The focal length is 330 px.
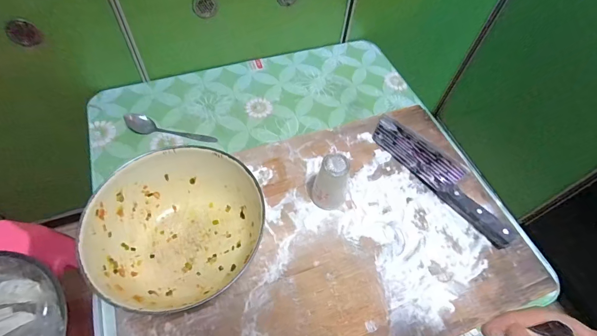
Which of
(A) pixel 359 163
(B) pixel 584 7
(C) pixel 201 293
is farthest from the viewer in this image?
(B) pixel 584 7

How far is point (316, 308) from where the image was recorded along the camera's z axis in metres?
0.422

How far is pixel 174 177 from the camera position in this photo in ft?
1.534

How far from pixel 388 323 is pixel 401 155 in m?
0.265

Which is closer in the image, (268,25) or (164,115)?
(164,115)

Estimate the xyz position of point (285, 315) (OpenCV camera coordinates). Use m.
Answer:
(-0.016, 0.184, 0.415)

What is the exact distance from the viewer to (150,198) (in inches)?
18.22

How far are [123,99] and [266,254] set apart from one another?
40.8 cm

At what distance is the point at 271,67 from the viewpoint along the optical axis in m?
0.694

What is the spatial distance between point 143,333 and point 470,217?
462 mm

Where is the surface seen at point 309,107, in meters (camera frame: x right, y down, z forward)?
(0.021, -0.116, 0.636)

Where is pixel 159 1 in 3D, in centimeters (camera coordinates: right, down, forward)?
(-32.2, -38.6, 77.4)

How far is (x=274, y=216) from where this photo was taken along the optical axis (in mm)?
488

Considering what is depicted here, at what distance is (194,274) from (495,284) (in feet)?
1.326

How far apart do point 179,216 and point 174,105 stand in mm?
240

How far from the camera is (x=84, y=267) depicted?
350 millimetres

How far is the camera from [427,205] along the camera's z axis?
0.513 metres

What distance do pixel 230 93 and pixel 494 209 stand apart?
0.500m

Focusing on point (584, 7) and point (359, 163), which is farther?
point (584, 7)

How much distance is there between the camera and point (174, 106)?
0.617 metres

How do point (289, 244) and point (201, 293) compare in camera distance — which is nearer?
point (201, 293)

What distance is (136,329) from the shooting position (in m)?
0.397

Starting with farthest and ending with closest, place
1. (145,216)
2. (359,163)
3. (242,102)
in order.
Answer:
(242,102) > (359,163) > (145,216)
